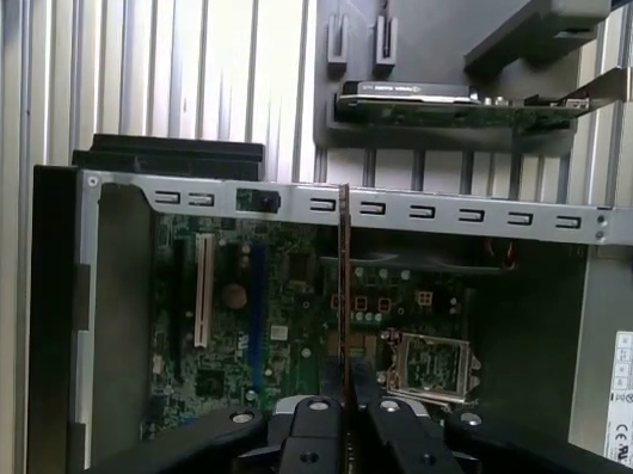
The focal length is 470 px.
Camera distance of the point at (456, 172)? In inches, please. Around 14.9 in.
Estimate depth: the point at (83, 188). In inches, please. Close to 8.3 in.
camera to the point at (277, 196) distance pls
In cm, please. 20.8 cm or so.
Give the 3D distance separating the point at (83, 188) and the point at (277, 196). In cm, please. About 8.9 cm, straight-line.
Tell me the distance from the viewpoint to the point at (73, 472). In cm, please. About 22.3 cm.
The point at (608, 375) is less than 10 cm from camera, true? no
